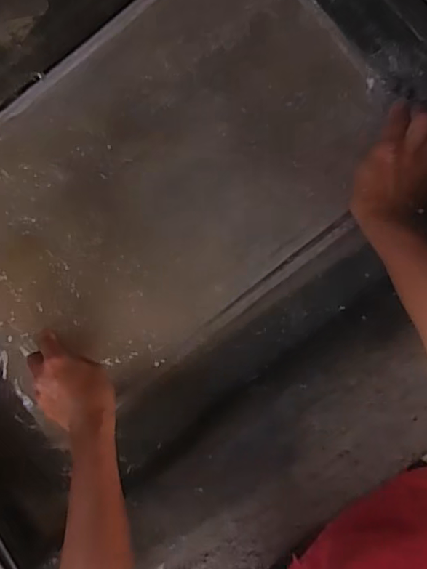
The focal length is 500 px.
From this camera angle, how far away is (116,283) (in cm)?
54.6

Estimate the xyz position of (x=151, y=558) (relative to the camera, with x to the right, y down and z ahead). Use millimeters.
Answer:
(-60, 261, 493)

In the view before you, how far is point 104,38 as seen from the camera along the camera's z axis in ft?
1.778

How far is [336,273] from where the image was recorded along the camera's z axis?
544 mm

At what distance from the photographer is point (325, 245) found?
550 mm

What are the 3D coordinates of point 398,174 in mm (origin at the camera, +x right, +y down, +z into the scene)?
(179, -108, 496)

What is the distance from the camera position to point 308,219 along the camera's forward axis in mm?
548

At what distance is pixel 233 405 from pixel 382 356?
0.501 ft

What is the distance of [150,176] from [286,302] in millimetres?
203

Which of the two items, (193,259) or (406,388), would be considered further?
(193,259)

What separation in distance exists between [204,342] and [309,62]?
0.322m

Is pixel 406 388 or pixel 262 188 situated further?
pixel 262 188

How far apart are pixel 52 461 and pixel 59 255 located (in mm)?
227

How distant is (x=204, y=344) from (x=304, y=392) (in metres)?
0.114

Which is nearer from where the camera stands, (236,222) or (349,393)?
(349,393)

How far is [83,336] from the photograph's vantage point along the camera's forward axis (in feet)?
1.765

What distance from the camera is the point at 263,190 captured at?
0.547m

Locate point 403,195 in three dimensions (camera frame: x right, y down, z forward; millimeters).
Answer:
(182, -86, 492)

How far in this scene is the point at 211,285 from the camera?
1.802 ft

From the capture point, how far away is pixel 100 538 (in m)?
0.394

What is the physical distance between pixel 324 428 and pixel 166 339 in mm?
180
